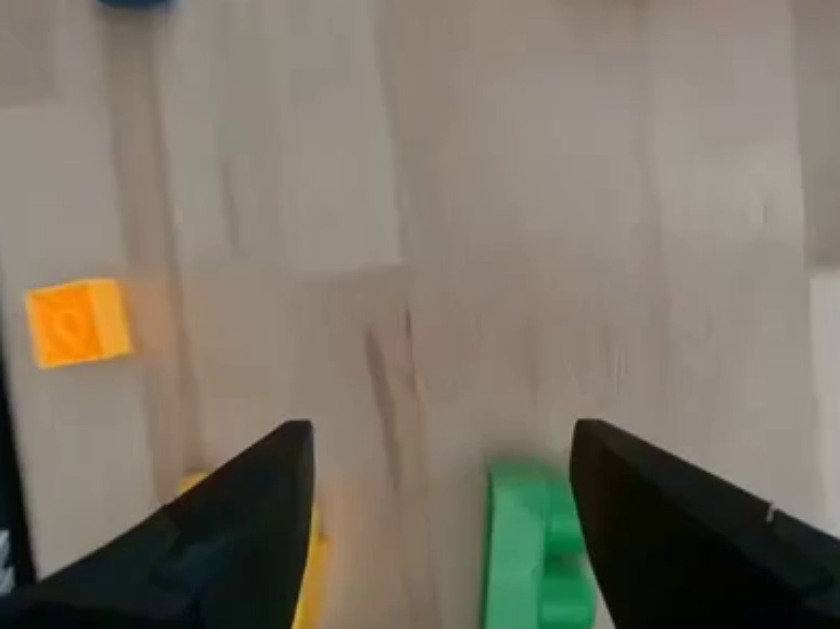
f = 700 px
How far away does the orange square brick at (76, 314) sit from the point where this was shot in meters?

0.28 m

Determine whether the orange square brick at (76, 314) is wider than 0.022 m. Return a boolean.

true

